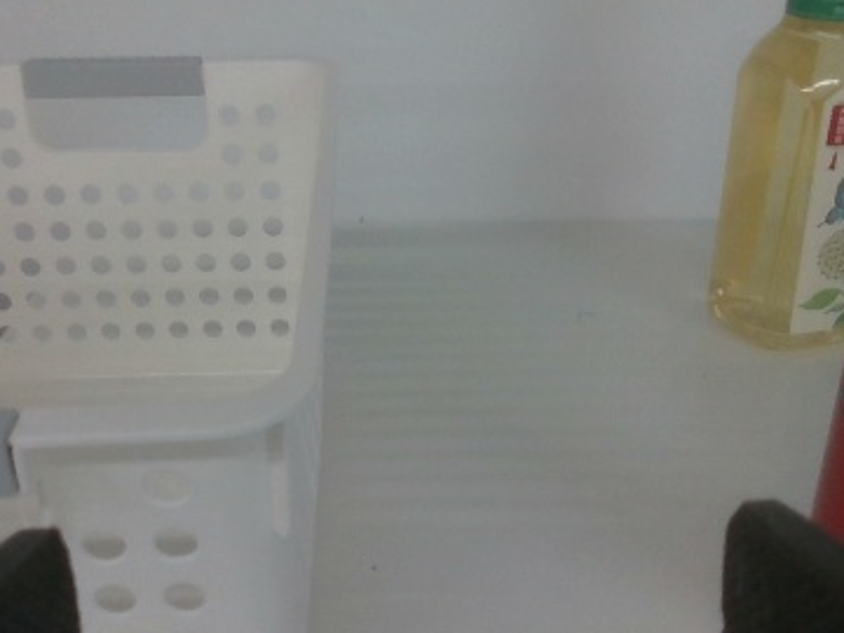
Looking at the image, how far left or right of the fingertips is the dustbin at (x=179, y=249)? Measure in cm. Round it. About 9 cm to the left, I think.
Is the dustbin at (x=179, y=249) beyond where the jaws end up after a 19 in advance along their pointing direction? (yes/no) No
